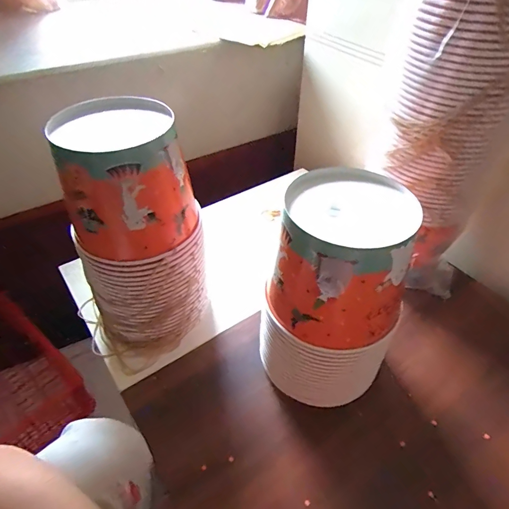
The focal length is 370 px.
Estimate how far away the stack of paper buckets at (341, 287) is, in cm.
44.2
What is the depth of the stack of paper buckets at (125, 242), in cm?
48.3
